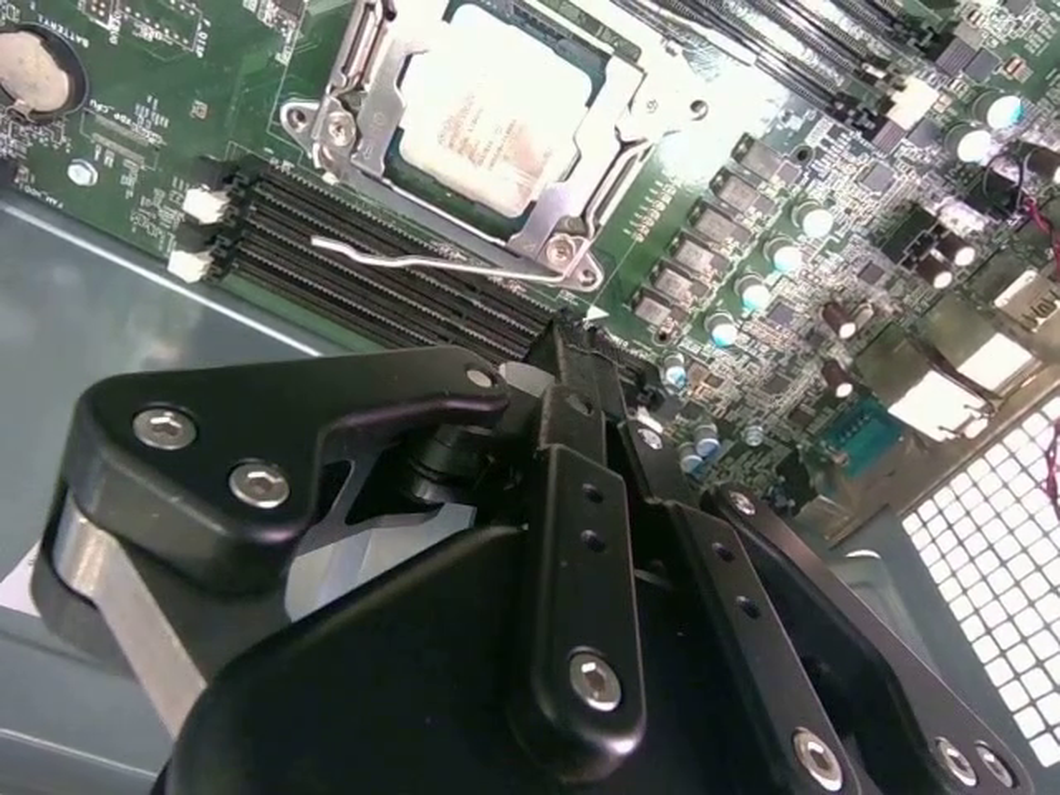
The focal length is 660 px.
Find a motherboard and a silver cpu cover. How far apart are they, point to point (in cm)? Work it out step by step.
Motherboard: at (789, 197), depth ≈ 18.6 cm
Silver cpu cover: at (439, 83), depth ≈ 16.7 cm
Offset in the image plane ≈ 9.9 cm
Depth offset = 18.6 − 16.7 = 1.9 cm
Straight-line distance = √(offset in the image plane² + depth offset²) = √(9.9² + 1.9²) = 10.1 cm
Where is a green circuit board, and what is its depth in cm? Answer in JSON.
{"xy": [192, 78], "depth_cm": 17.7}
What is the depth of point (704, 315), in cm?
20.7
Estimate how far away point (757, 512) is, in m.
0.116
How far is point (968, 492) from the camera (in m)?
0.185
